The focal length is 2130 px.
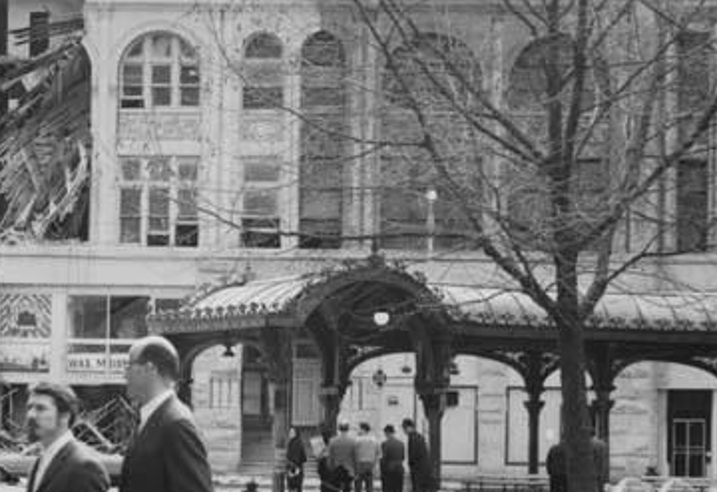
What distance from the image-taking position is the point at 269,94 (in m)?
31.2

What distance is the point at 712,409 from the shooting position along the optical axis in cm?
5547

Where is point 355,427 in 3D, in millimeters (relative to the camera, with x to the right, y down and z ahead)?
(-73, 4480, 52677)

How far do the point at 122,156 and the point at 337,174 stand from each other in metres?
11.7

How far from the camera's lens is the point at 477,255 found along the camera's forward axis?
4847 cm

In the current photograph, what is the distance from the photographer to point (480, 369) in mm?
54795

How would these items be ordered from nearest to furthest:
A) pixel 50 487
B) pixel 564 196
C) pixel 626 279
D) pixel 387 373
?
pixel 50 487 < pixel 564 196 < pixel 626 279 < pixel 387 373

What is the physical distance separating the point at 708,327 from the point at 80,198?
87.1 ft

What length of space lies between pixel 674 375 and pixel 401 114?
19.7 metres

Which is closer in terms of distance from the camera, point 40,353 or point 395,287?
point 395,287

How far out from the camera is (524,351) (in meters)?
34.6

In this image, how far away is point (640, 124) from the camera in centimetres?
2782

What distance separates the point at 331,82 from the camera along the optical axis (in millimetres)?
33161

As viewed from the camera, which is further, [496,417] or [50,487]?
[496,417]

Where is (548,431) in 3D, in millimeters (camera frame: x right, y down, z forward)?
(4817, 4697, 54256)

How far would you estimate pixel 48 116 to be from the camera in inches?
2333

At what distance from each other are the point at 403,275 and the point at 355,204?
21781 mm

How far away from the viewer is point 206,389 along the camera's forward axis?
53.3 m

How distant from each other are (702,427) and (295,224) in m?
12.3

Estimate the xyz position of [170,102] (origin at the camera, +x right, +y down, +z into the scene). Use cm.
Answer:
(-488, -372, 5518)

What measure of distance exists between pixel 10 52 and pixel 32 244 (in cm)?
856

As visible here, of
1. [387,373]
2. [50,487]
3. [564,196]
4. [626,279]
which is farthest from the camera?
[387,373]
